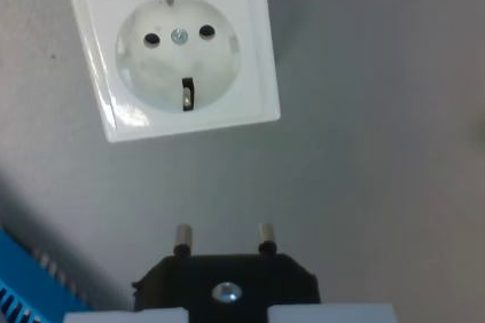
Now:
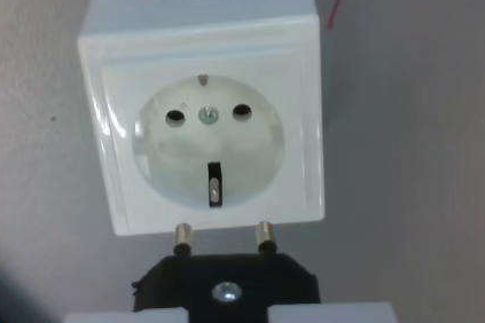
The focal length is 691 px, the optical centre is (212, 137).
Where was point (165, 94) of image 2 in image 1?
[142, 18]
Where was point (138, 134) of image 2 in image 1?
[120, 51]
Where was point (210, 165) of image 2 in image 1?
[184, 80]
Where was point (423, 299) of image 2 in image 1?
[385, 205]
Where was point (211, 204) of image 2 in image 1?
[184, 108]
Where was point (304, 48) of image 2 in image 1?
out of view
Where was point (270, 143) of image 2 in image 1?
[230, 55]
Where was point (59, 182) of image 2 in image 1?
[61, 114]
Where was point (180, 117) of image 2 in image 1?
[156, 40]
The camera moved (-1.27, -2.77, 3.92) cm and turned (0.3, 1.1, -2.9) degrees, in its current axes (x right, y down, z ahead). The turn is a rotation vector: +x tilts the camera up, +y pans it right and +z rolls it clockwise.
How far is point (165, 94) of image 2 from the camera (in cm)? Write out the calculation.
In image 1: (142, 18)
Lens distortion: small
Corrected for the turn = (142, 18) rotated by (-0.3, -1.1, 2.9) degrees = (135, 18)
Parallax in y = 18 - 94 = -76 px
Pixels from centre = 18 - 137 = -119 px
Depth = (focal length * move down - pixels from centre * move ahead) / parallax = (691 * (-2.77) - (-119) * 3.92) / (-76) = (-1914.07 - (-466.48)) / (-76) = -1447.59 / (-76) = 19.0 cm
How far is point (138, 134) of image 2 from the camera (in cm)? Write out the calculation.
In image 1: (120, 51)
Lens distortion: small
Corrected for the turn = (120, 51) rotated by (-0.3, -1.1, 2.9) degrees = (111, 50)
Parallax in y = 50 - 134 = -84 px
Pixels from centre = 50 - 137 = -87 px
Depth = (focal length * move down - pixels from centre * move ahead) / parallax = (691 * (-2.77) - (-87) * 3.92) / (-84) = (-1914.07 - (-341.04)) / (-84) = -1573.03 / (-84) = 18.7 cm
